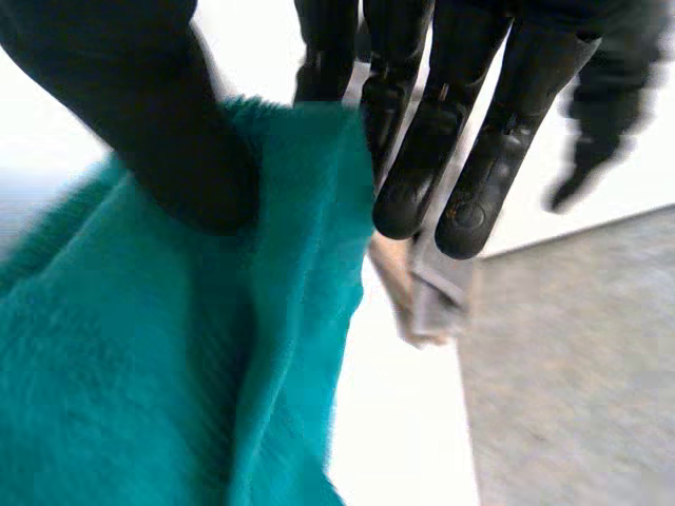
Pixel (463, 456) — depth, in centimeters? Its depth is about 57.6cm.
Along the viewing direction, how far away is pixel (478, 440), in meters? About 0.631m.
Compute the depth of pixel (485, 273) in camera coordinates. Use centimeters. It's 83.2cm away.
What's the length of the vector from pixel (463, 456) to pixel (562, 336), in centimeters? Looks like 26.0cm.
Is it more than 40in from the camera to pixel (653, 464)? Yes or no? no
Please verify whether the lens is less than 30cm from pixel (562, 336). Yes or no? no
